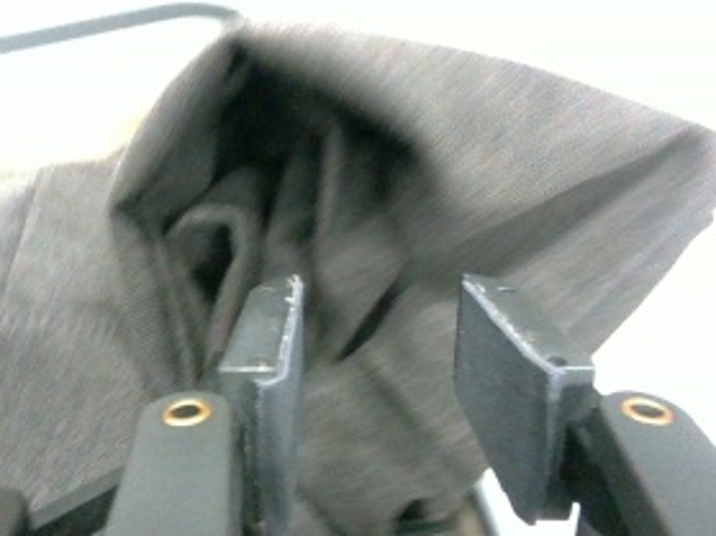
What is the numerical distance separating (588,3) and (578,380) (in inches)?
13.26

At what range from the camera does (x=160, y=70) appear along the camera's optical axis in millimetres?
285

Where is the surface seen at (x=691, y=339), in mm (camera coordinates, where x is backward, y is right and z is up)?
(-259, 153, -33)

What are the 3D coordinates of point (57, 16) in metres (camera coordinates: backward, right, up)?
(-0.292, -0.160, 0.134)

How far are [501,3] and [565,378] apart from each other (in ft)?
1.033

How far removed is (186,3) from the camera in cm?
30.5

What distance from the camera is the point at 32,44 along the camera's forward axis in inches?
11.12

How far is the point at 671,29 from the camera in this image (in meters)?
0.339

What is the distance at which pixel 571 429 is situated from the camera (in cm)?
7.2

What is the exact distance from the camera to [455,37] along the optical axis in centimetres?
31.7

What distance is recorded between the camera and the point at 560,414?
7.2 centimetres

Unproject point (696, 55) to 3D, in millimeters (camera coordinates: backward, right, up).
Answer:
(-333, 197, 124)

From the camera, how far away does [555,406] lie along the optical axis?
0.072 metres

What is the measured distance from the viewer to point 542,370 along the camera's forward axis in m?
0.073

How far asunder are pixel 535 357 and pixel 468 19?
294 mm
